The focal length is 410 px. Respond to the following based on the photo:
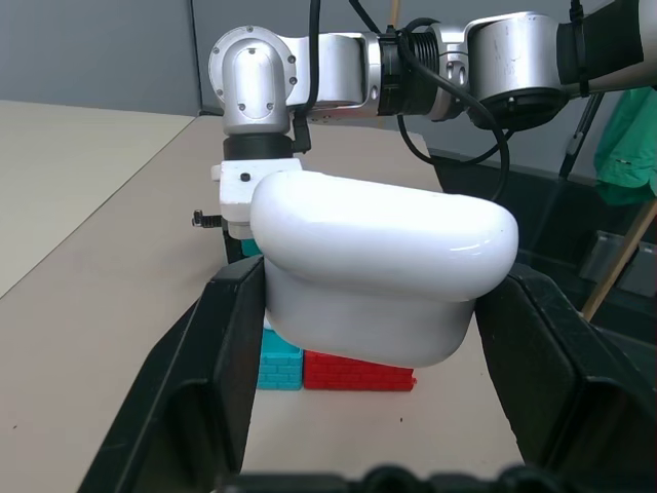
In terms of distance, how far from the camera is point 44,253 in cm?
35.9

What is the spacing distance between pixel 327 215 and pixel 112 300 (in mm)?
295

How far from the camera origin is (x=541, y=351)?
67 millimetres

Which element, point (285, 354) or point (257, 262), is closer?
point (257, 262)

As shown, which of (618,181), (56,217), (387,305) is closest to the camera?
(387,305)

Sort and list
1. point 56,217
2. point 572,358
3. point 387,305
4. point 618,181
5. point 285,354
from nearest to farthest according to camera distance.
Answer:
point 572,358, point 387,305, point 285,354, point 56,217, point 618,181

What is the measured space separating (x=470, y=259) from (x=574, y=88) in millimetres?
276

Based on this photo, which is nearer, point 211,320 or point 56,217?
point 211,320

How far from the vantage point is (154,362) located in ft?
0.215

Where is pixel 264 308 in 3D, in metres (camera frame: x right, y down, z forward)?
(-0.016, 0.015, 0.099)

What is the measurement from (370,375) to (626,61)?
0.257 m

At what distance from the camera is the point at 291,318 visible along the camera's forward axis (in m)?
0.095

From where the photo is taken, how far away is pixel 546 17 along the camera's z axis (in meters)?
0.273

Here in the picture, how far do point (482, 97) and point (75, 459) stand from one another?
338 mm

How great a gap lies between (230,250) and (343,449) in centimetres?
15.5

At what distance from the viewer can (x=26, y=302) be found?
1.006ft

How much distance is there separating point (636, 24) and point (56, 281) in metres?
0.453

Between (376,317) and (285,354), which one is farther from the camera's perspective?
(285,354)

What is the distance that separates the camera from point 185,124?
0.659 m

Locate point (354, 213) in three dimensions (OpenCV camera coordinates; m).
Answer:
(0.005, -0.007, 0.077)

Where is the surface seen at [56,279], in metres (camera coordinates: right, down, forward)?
(-0.225, 0.027, 0.331)

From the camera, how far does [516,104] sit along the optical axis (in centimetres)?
27.5

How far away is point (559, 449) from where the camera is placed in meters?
0.065
